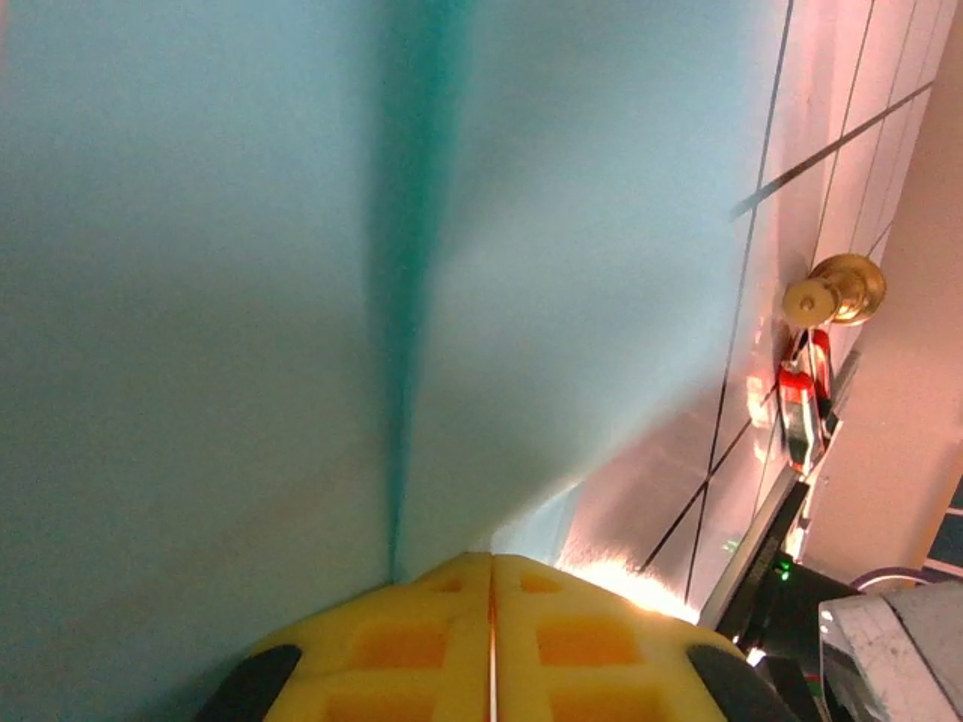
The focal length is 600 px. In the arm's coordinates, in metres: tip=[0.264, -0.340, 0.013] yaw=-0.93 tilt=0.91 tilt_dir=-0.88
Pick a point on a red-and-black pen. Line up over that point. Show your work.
Red-and-black pen: at (798, 414)
Spot straight below the gripper: (467, 569)
Offset right in the image: about 0.229 m
Offset up in the image: about -0.066 m (as if seen from straight overhead; perspective puts the point's pixel above the landing spot)
Image right, in the arm's axes = (cos(yaw), sin(yaw)) = (cos(-0.93), sin(-0.93)) = (0.598, -0.802)
Image up, in the arm's axes = (-sin(yaw), cos(yaw)) = (0.802, 0.598)
Move = offset right * image right + offset up * image up = 0.229 * (0.598, -0.802) + (-0.066) * (0.802, 0.598) = (0.084, -0.223) m
Goal = tip + move = (0.264, -0.340) + (0.084, -0.223) = (0.348, -0.563) m
Length of the move = sqrt(0.084^2 + (-0.223)^2) = 0.238 m
Lined up before the move (within 0.02 m)? 0.238 >= 0.02, so no
